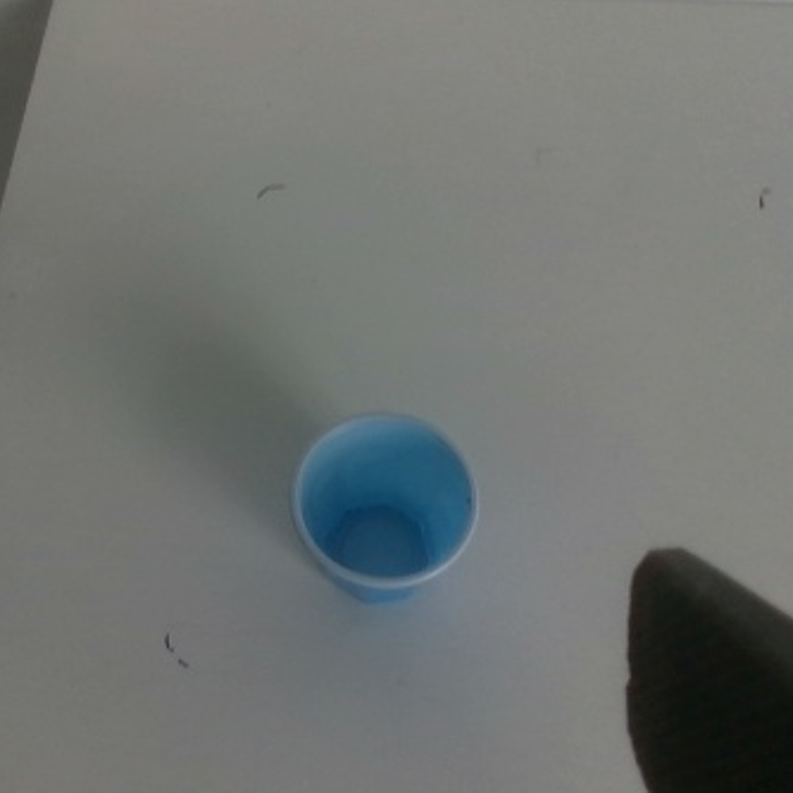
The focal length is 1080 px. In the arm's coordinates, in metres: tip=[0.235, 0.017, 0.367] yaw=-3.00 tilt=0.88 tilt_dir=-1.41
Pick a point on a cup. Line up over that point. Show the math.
Cup: pixel (384, 508)
Going straight down, the gripper lands: below the picture
Error right in the picture ≈ 0.029 m
Error up in the picture ≈ 0.143 m
Picture right, in the arm's axes = (cos(yaw), sin(yaw)) = (cos(-3.00), sin(-3.00)) = (-0.990, -0.141)
Picture up, in the arm's axes = (-sin(yaw), cos(yaw)) = (0.141, -0.990)
Move = error right × picture right + error up × picture up = 0.029 × (-0.990, -0.141) + 0.143 × (0.141, -0.990) = (-0.009, -0.146) m
Target = tip + move = (0.235, 0.017) + (-0.009, -0.146) = (0.226, -0.129) m
Distance to move = √((-0.009)² + (-0.146)²) = 0.146 m
Lined up to begin with (within 0.02 m)? 0.146 ≥ 0.02, so no
